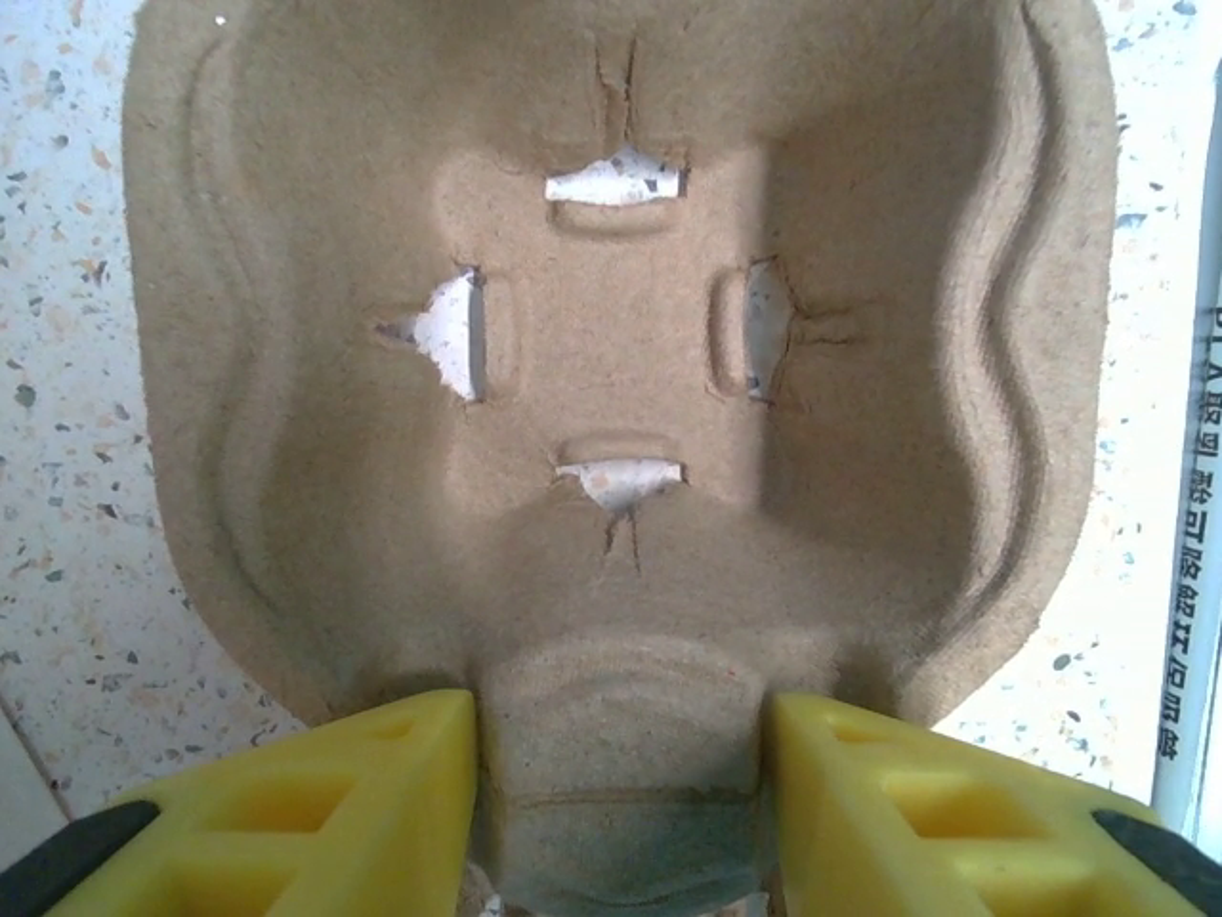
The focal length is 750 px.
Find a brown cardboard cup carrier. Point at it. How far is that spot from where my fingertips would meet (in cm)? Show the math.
Where the fingertips would meet: at (620, 730), depth ≈ 9.3 cm
Brown cardboard cup carrier: at (863, 539), depth ≈ 9.8 cm
Ahead = object depth - fingertip depth = 9.8 - 9.3 = 0.5 cm
Right of the fingertips ≈ 3.2 cm
Down from the fingertips ≈ -2.3 cm
Straight-line distance = √(ahead² + right² + down²) = √(0.5² + 3.2² + (-2.3)²) = 4.0 cm
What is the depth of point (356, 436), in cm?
9.5
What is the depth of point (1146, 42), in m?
0.115
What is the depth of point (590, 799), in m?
0.083
